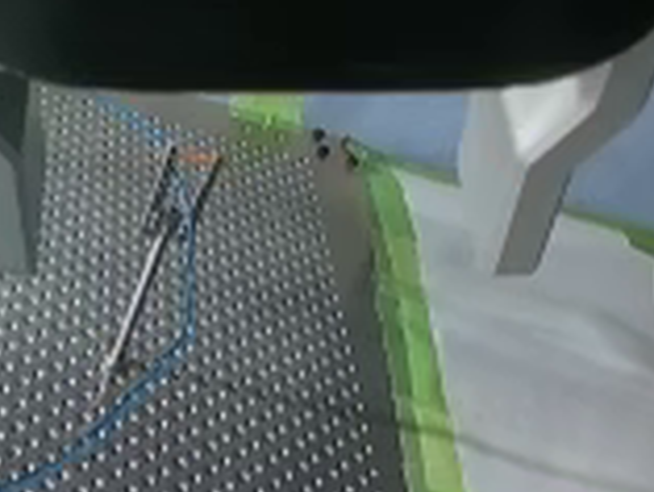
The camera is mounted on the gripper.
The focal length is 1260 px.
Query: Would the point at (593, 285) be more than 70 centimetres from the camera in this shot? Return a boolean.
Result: True
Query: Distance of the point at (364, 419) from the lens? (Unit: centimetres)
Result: 86.0
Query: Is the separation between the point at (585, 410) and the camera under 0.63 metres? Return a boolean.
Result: False
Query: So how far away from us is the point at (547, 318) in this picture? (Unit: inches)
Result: 42.4
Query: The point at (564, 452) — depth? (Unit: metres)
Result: 0.930
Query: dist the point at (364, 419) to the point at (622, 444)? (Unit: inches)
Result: 8.8
